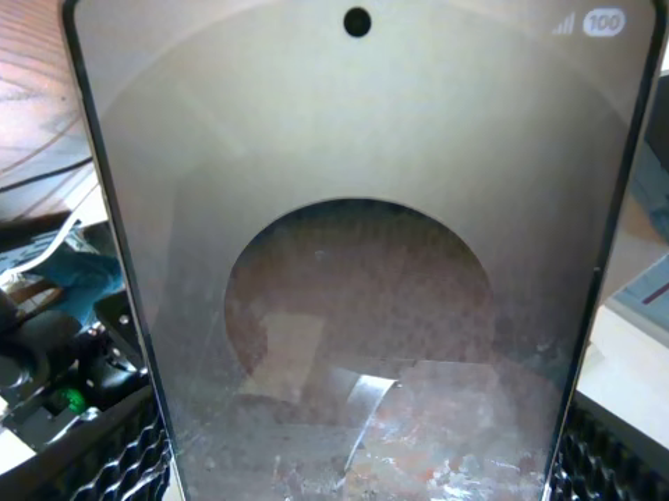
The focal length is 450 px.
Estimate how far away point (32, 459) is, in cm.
6.2
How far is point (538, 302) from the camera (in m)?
0.076
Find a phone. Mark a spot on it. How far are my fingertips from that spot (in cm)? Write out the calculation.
Where the fingertips would meet: at (359, 411), depth ≈ 9.5 cm
Phone: at (364, 152), depth ≈ 6.7 cm
Forward = object depth - fingertip depth = 6.7 - 9.5 = -2.8 cm
Right of the fingertips ≈ 0.1 cm
Down from the fingertips ≈ -4.8 cm
Straight-line distance = √(forward² + right² + down²) = √((-2.8)² + 0.1² + (-4.8)²) = 5.6 cm
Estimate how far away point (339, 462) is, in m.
0.091
